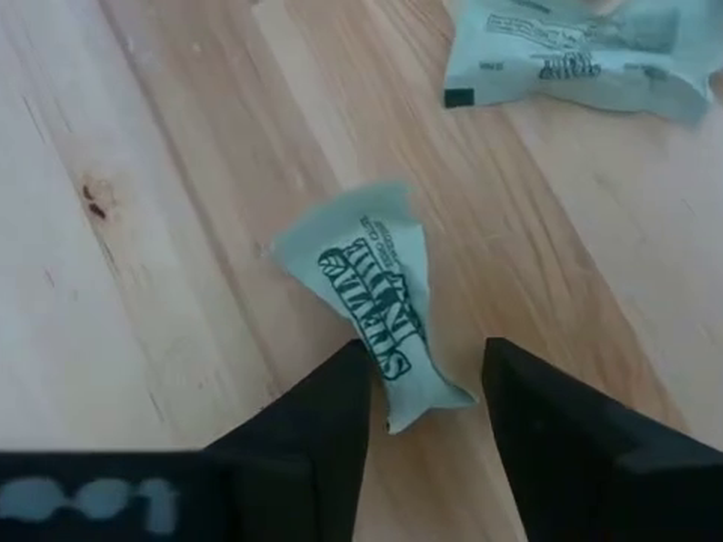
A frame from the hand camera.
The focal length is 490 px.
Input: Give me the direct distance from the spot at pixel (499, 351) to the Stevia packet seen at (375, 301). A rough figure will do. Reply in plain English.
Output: Somewhere around 1 in.
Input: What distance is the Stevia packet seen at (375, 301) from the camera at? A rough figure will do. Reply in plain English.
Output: I'd estimate 4 in.
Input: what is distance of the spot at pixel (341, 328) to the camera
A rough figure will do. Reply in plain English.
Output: 4 in, roughly.
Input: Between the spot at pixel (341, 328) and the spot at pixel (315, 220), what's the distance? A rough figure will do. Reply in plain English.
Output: I get 1 in.
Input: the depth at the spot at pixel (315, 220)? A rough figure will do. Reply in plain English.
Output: It's roughly 4 in from the lens.
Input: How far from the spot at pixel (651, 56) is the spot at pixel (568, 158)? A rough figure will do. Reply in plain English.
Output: 1 in
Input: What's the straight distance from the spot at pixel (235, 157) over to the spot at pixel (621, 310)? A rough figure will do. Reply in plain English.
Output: Best guess: 4 in.
